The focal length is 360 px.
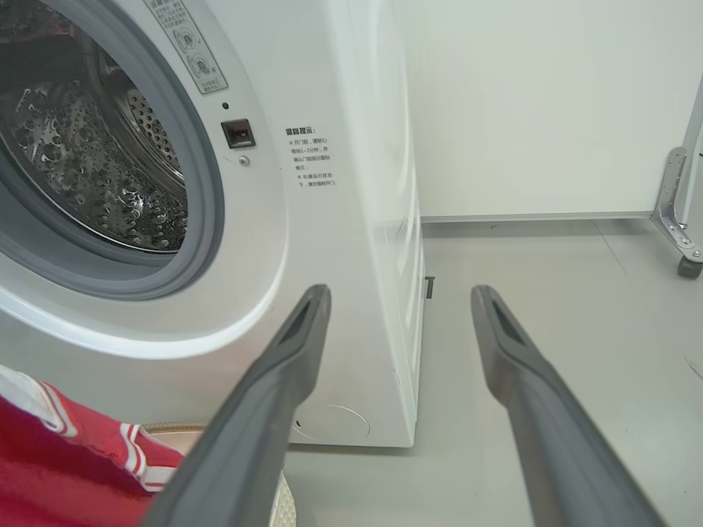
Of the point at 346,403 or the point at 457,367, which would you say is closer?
the point at 346,403

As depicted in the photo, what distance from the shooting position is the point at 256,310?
373mm

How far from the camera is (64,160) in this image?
1.813 feet

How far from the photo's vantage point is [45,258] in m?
0.406

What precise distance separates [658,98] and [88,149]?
99.9 centimetres

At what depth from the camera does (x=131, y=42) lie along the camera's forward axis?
9.84 inches

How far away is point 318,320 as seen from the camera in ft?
0.305

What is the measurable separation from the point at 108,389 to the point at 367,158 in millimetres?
483

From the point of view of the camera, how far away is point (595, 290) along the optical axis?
0.688 metres

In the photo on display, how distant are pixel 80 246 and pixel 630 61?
894mm

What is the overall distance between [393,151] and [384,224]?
0.376 feet

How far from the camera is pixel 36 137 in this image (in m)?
0.492

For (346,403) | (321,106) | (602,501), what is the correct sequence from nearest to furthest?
(602,501)
(321,106)
(346,403)

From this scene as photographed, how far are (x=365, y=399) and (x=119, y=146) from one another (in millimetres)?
605

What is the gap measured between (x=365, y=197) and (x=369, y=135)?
47 mm

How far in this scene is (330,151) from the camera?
25.3 centimetres

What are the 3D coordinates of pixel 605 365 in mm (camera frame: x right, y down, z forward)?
(415, 168, 550)

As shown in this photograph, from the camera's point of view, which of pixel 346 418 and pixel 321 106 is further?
pixel 346 418

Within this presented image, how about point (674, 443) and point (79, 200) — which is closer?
point (674, 443)

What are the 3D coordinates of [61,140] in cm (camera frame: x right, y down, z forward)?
(-43.1, -18.3, 55.7)

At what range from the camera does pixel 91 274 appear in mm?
415

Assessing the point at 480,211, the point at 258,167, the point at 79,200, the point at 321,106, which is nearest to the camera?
the point at 321,106

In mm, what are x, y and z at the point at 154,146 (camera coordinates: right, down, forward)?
(-363, -218, 692)
